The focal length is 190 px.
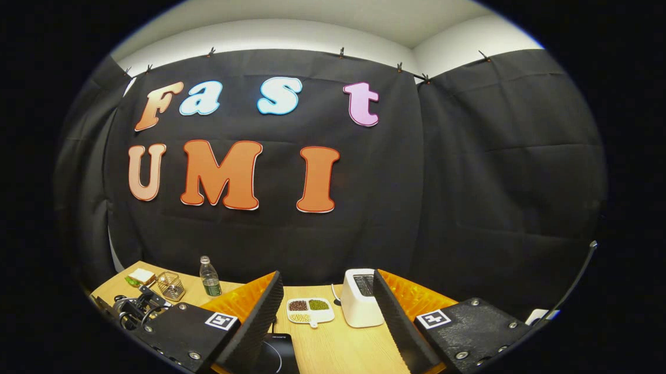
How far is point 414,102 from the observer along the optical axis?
2.628 feet

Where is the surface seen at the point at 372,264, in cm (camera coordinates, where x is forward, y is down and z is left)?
(72.3, 37.6, -17.2)

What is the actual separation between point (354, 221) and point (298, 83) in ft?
2.180

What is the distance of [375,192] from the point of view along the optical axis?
716mm

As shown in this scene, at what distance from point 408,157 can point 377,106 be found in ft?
0.935

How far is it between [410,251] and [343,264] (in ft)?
1.061

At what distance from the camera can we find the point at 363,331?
367mm

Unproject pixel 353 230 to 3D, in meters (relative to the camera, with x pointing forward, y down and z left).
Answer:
(0.694, 0.190, -0.078)

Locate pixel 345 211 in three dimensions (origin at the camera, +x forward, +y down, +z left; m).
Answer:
(0.684, 0.103, -0.045)

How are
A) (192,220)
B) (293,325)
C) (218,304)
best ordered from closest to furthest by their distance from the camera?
(218,304) → (293,325) → (192,220)

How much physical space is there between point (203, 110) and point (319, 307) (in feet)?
2.937

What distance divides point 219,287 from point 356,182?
64.5cm

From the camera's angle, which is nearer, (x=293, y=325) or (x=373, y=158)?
(x=293, y=325)

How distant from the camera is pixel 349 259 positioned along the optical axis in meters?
0.703

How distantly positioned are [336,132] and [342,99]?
177 millimetres

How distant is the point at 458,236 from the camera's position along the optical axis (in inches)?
23.52

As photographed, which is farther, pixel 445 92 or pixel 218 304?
pixel 445 92

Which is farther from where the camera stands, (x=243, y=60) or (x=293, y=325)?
(x=243, y=60)

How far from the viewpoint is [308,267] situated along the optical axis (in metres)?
0.656

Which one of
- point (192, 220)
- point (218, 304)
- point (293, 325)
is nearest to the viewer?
point (218, 304)

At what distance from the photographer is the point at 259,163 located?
591mm

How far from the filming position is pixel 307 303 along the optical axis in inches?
19.67

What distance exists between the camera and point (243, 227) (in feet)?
1.920
